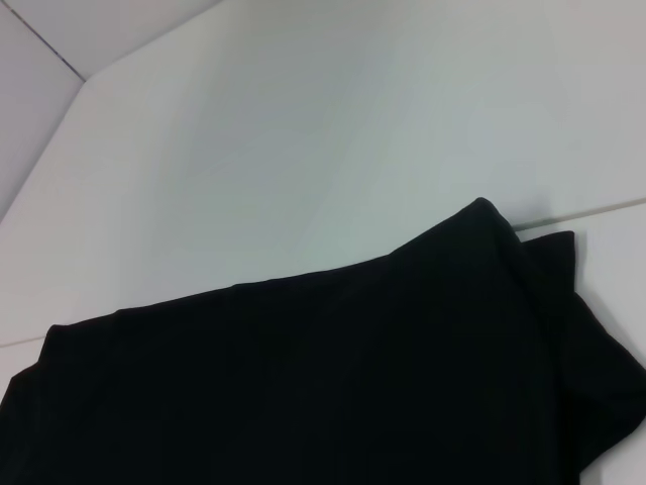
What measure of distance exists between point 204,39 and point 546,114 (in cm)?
64.7

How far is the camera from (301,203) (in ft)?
1.787

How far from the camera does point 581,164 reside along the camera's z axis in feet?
1.303

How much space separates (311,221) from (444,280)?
159 millimetres

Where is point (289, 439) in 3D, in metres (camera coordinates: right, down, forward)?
(-0.025, 0.124, 0.393)

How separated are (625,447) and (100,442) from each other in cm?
39.1

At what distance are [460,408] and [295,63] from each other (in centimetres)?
50.2

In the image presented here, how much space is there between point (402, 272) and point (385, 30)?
335 millimetres

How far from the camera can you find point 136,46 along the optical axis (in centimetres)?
108.6

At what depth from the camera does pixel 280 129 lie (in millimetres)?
646

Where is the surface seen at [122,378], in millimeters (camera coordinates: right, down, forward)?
(-178, 116, 533)

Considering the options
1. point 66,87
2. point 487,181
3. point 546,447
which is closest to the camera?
point 546,447

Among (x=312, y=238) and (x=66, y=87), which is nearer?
(x=312, y=238)

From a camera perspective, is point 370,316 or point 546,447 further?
point 370,316

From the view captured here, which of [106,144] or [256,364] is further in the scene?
[106,144]

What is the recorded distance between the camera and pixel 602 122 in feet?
1.341

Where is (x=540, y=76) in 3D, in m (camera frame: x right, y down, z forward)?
(0.161, -0.128, 0.470)

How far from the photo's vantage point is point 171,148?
30.34 inches

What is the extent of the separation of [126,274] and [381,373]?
1.181 feet

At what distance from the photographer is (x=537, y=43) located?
1.625ft

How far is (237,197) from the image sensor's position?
0.612 m

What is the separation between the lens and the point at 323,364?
0.415 m

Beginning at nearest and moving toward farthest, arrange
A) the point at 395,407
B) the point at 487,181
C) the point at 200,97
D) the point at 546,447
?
the point at 546,447 → the point at 395,407 → the point at 487,181 → the point at 200,97
